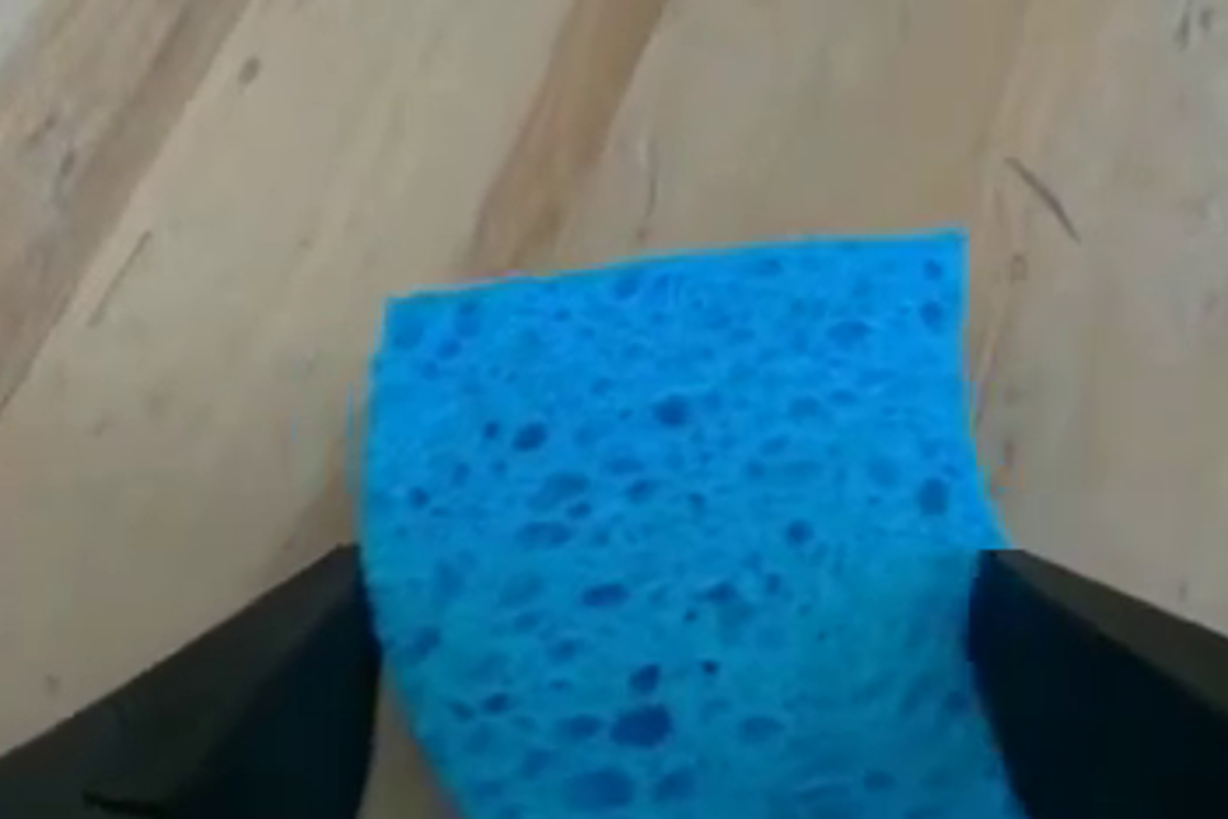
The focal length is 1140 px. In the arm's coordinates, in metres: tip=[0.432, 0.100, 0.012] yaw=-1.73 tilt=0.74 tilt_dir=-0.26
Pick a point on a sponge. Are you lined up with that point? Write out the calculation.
Sponge: pixel (683, 572)
Going straight down, the gripper lands at: (693, 591)
Offset right in the image ≈ -0.003 m
Offset up in the image ≈ 0.000 m
Image right, in the arm's axes = (cos(yaw), sin(yaw)) = (cos(-1.73), sin(-1.73)) = (-0.159, -0.987)
Image up, in the arm's axes = (-sin(yaw), cos(yaw)) = (0.987, -0.159)
Move = offset right · image right + offset up · image up = -0.003 · (-0.159, -0.987) + 0.000 · (0.987, -0.159) = (0.000, 0.003) m
Target = tip + move = (0.432, 0.100) + (0.000, 0.003) = (0.432, 0.103) m
Length of the move = √(0.000² + 0.003²) = 0.003 m
Lined up (within 0.02 m)? 0.003 < 0.02, so yes
